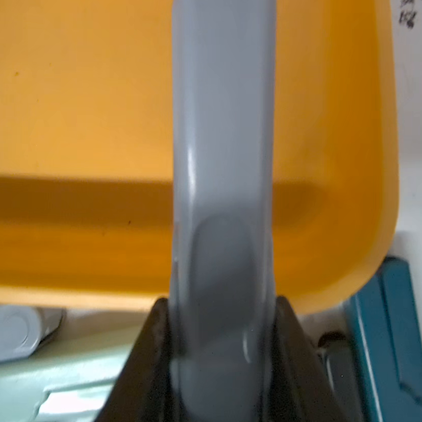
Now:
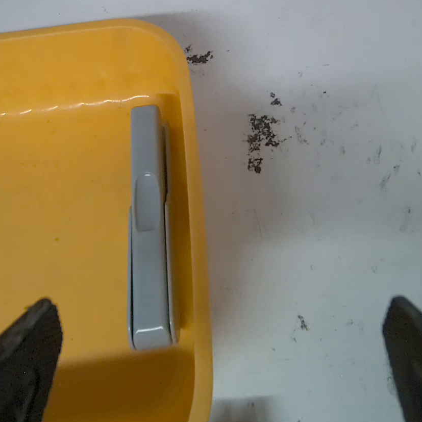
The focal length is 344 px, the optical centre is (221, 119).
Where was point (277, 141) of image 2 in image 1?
out of view
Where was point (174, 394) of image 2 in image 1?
[316, 220]
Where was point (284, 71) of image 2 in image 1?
out of view
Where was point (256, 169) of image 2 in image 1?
[409, 23]
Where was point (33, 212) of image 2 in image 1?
[167, 42]
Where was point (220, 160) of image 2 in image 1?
hidden
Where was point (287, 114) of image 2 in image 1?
out of view
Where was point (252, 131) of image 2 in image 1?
out of view
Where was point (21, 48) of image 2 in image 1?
out of view
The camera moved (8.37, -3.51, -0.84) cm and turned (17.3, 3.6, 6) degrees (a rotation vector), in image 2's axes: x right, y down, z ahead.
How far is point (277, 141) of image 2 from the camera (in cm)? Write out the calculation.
In image 1: out of view, so can't triangulate
Estimated depth ~ 27.1 cm
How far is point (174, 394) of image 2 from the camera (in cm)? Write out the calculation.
In image 1: (316, 220)
Lens distortion: small, but non-square pixels can throw off triangulation
Estimated depth ~ 20.1 cm
